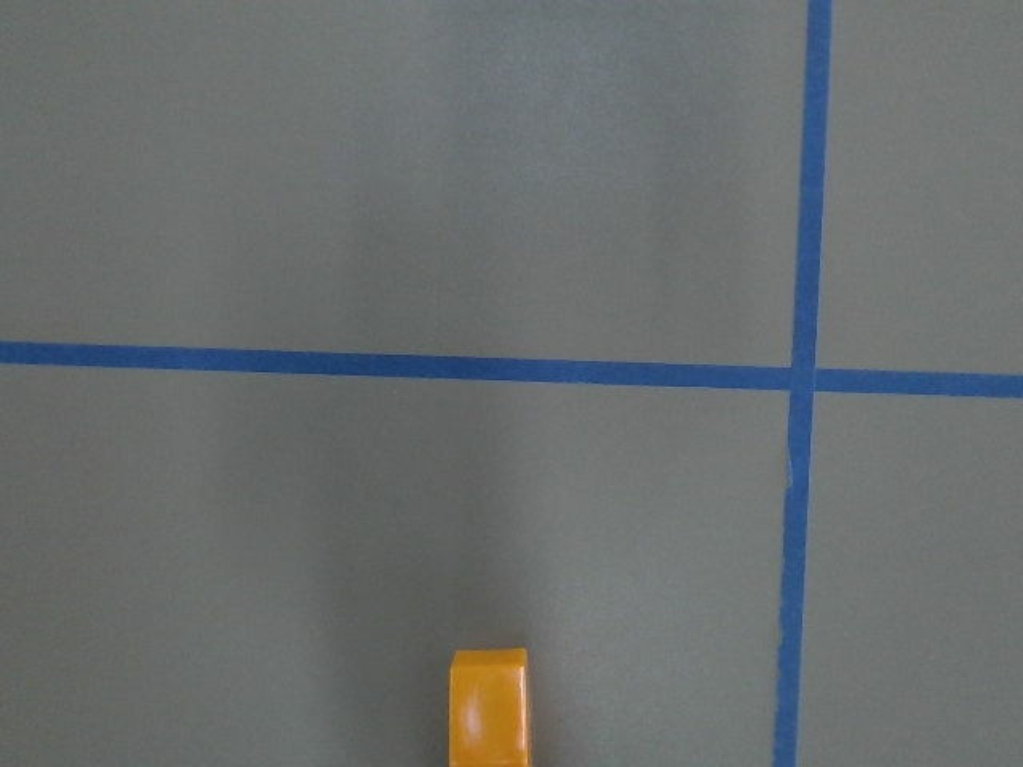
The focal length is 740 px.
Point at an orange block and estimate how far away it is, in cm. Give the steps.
Pixel: (488, 711)
Edge pixels: (449, 707), (528, 707)
Apparent span = 528 - 449 = 79 px
True span ≈ 3.2 cm
Distance from the camera = focal length · true span / apparent span = 740 · 3.2 / 79 = 30.0 cm
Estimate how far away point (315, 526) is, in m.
0.33
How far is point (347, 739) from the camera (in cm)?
32.8
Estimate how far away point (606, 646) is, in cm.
32.2
